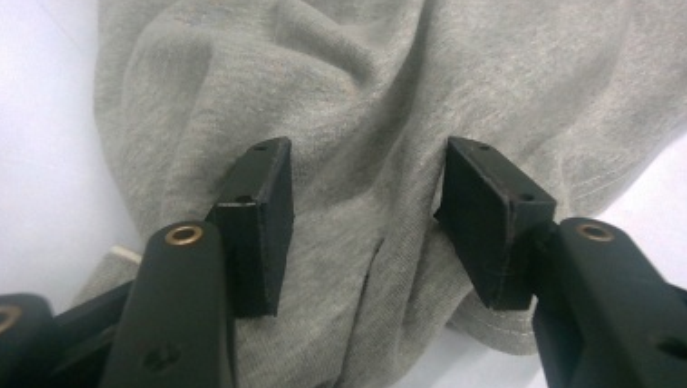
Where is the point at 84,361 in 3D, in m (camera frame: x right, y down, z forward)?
(-0.041, 0.026, 0.062)

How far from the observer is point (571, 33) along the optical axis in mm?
159

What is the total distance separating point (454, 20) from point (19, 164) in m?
0.157

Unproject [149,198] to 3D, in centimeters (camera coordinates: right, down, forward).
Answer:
(-5.6, 0.1, 11.5)

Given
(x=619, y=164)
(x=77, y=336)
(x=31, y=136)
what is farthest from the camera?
(x=619, y=164)

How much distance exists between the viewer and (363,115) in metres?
0.125

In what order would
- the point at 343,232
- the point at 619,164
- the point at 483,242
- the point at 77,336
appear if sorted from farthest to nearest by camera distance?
the point at 619,164
the point at 343,232
the point at 483,242
the point at 77,336

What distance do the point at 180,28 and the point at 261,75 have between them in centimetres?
4.2

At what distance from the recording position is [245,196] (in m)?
0.080

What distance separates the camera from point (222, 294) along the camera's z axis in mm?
62

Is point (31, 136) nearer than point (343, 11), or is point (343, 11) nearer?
point (31, 136)

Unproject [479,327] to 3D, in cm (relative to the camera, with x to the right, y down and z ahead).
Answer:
(4.1, 4.0, 11.7)

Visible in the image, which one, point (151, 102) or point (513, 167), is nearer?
point (513, 167)

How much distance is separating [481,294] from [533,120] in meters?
0.079

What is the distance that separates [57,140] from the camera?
13.9 centimetres

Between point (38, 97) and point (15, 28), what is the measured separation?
0.037 meters

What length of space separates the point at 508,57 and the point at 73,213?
0.513ft

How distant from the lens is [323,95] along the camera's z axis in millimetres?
126

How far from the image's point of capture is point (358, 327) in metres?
0.103

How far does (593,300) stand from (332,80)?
97mm

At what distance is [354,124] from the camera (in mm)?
124

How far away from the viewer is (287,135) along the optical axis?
11.9 cm

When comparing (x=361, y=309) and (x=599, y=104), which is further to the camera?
(x=599, y=104)
